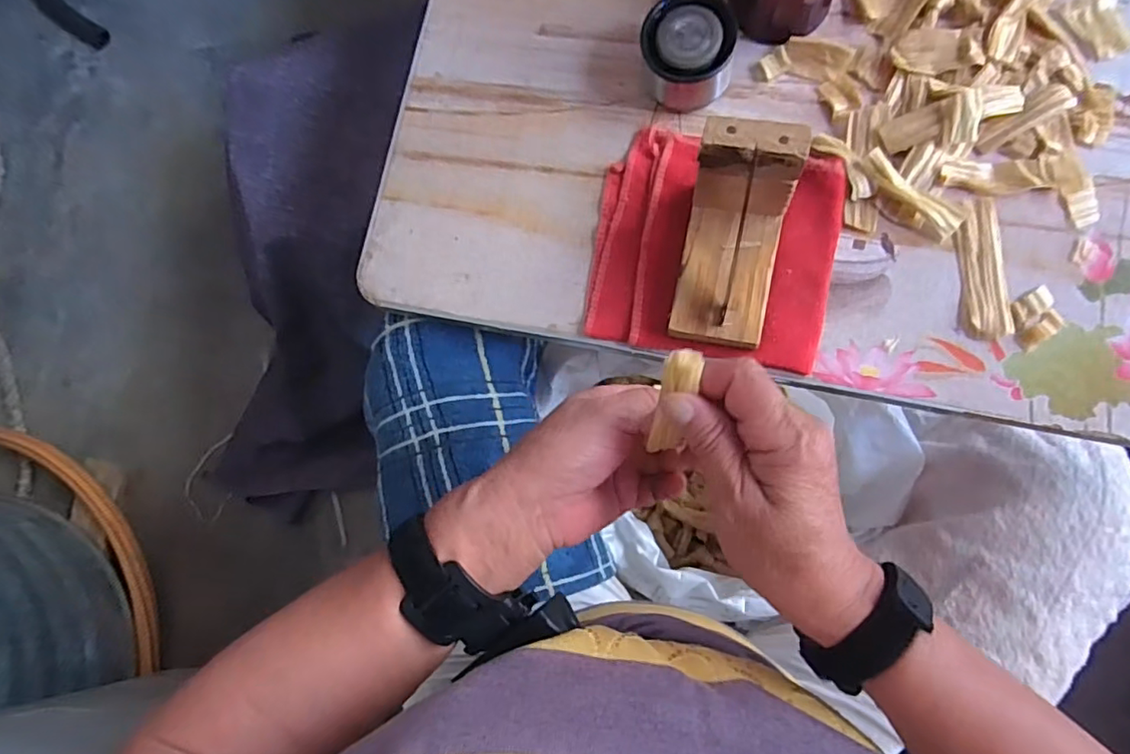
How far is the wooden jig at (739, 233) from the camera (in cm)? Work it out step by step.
Endpoints: (760, 119), (719, 345)
Physical span ≈ 14.3 cm
Span in the image = √((760 − 719)² + (345 − 119)²) = 230 px
Focal length ≈ 570 px
Distance = focal length × physical span / span in the image = 570 × 14.3 / 230 = 35.4 cm
